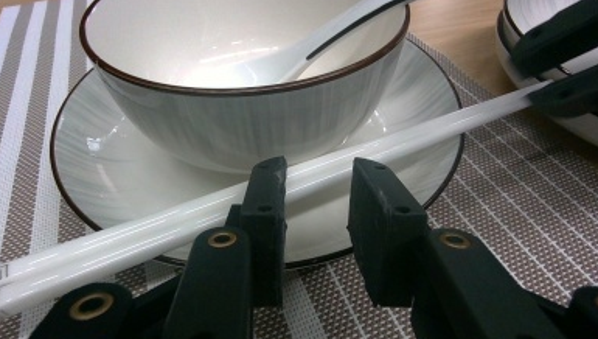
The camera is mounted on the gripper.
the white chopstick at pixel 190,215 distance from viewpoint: 9.6 centimeters.
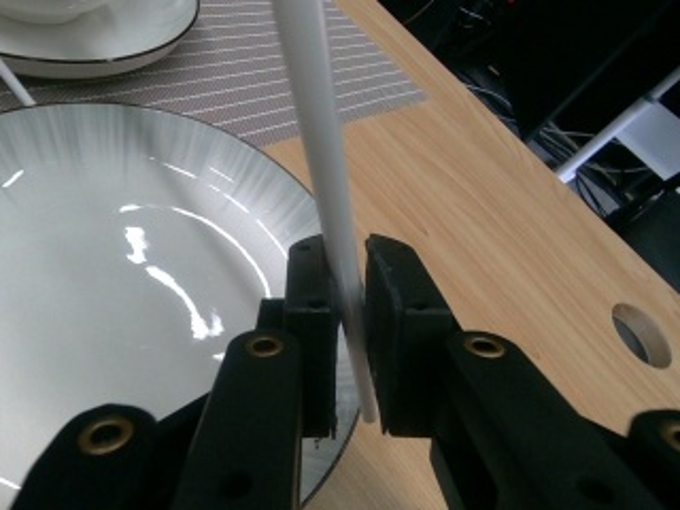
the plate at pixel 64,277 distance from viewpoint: 17.3 centimeters.
